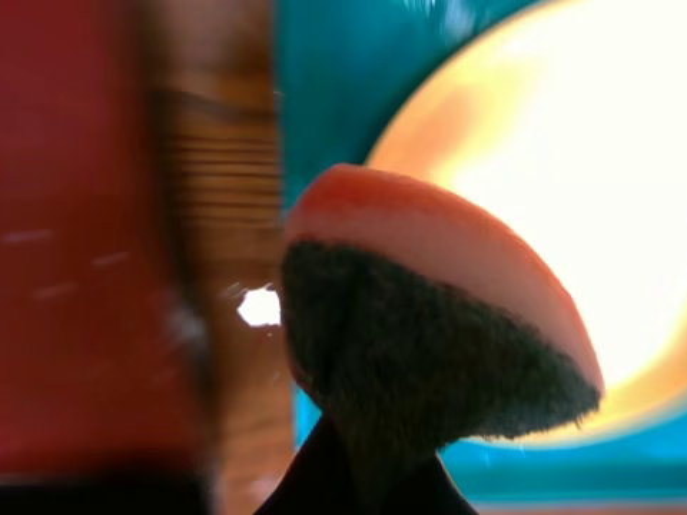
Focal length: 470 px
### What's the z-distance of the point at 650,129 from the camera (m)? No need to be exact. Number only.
0.16

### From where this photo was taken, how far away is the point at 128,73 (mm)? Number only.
154

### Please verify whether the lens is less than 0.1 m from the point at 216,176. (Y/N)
N

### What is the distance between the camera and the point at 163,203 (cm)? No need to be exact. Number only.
18

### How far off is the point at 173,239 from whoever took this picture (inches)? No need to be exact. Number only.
7

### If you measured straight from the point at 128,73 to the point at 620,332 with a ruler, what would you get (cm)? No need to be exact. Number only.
22

